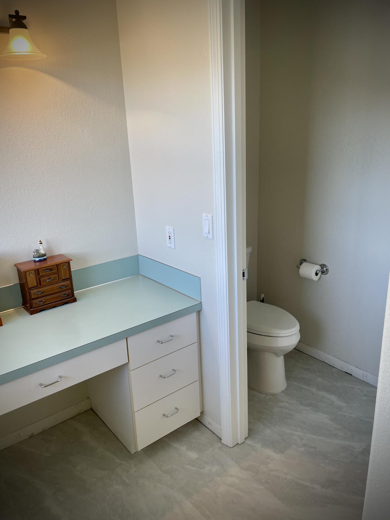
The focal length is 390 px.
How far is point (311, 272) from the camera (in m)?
2.565
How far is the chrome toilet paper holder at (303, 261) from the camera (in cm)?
263.8
